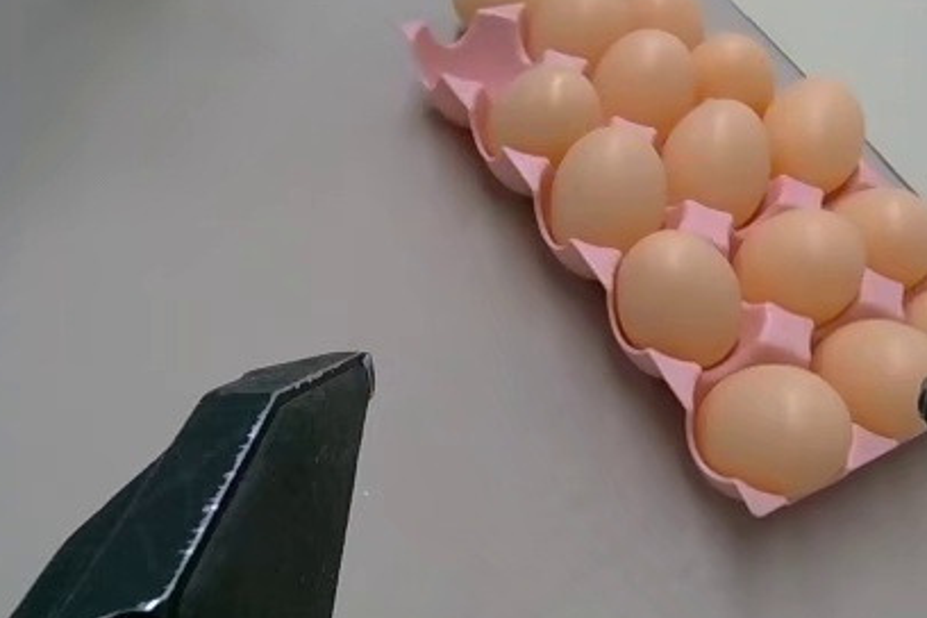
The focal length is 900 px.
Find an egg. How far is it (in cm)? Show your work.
Pixel: (771, 428)
Edges: (701, 406), (847, 448)
Apparent span = sqrt((847 - 701)^2 + (448 - 406)^2) = 152 px
Real span: about 4.2 cm
Depth = focal length * real span / apparent span = 900 * 4.2 / 152 = 24.9 cm
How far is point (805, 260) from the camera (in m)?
0.286
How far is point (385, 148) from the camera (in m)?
0.345
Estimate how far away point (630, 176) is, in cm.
29.0
